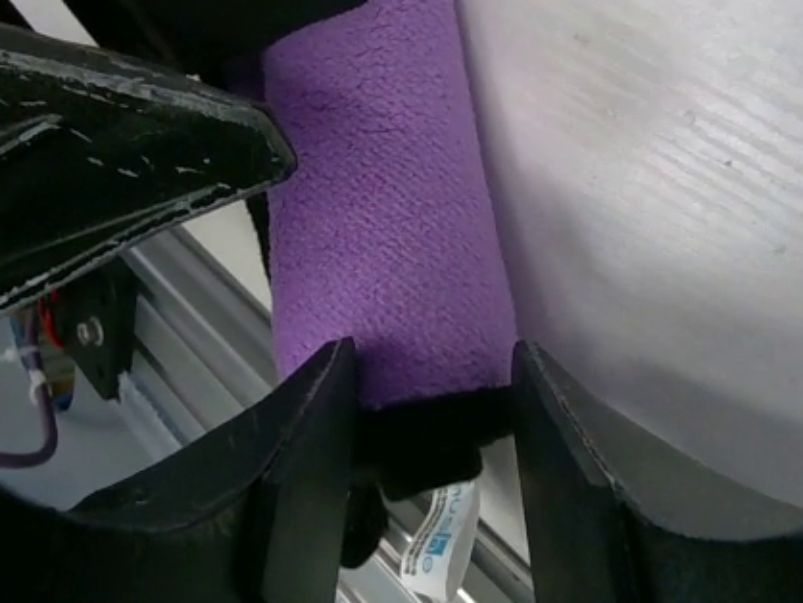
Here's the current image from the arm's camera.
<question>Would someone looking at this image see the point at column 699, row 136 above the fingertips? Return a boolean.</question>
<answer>True</answer>
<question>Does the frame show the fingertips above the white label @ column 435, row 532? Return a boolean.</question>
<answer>True</answer>
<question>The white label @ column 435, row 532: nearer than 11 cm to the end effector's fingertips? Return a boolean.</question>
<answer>True</answer>
